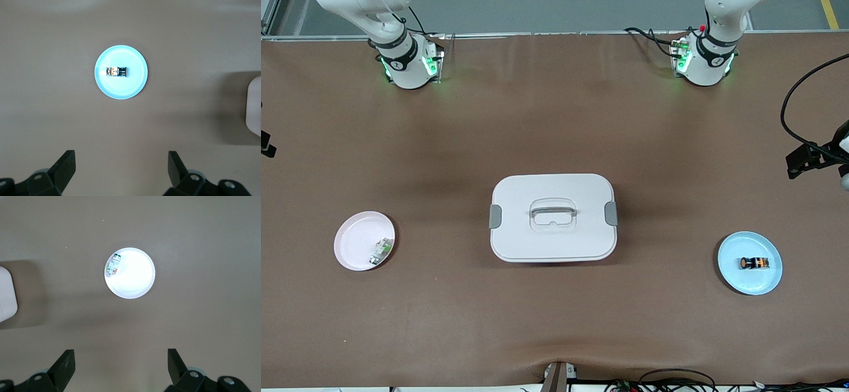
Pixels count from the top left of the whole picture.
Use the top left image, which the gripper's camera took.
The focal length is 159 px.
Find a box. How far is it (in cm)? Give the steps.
Location: (254, 106)
Edges: (253, 79), (253, 132)
Apparent size = 132 - 79 = 53 px
Real size ≈ 17.1 cm
Depth = focal length · real size / apparent size = 159 · 17.1 / 53 = 51.3 cm
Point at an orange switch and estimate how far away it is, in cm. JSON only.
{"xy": [117, 71], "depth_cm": 53.5}
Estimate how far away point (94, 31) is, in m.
0.557
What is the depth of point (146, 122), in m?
0.579
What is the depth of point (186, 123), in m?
0.567
